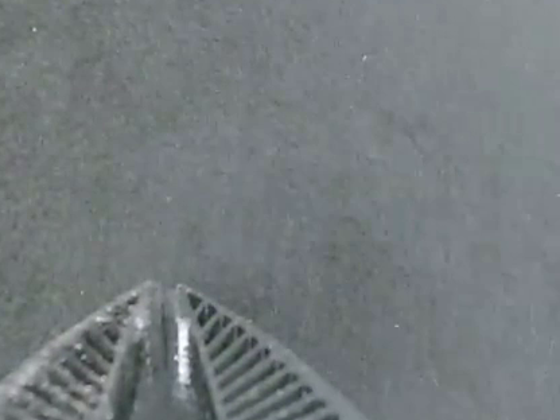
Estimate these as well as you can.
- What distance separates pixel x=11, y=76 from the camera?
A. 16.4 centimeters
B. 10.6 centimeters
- A.
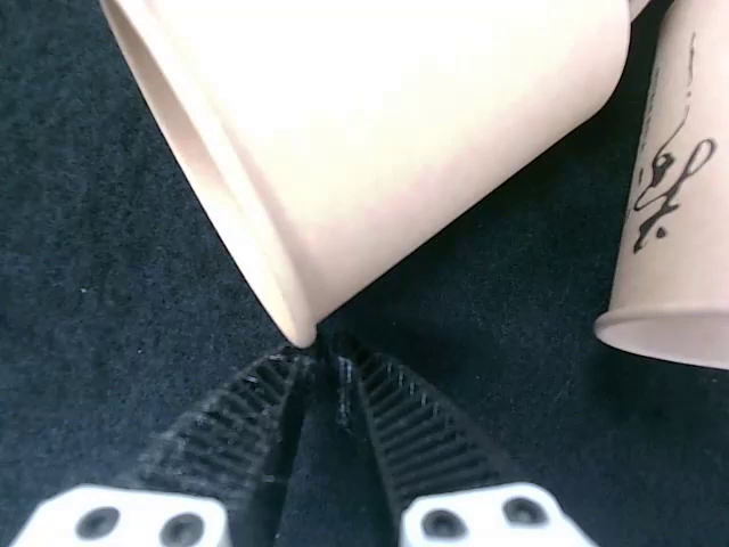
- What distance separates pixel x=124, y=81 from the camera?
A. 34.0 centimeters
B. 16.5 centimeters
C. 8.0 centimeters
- B.
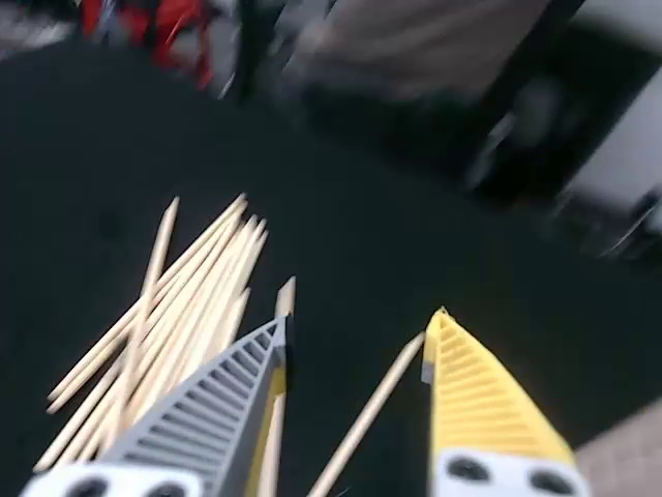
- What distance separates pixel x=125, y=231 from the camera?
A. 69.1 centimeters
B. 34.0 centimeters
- B.
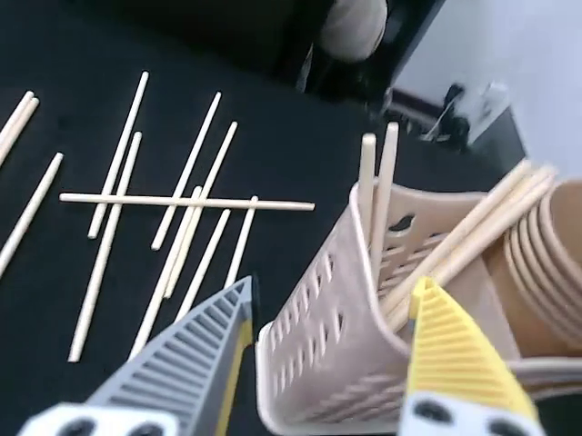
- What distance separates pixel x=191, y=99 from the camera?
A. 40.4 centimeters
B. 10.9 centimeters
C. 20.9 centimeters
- A.
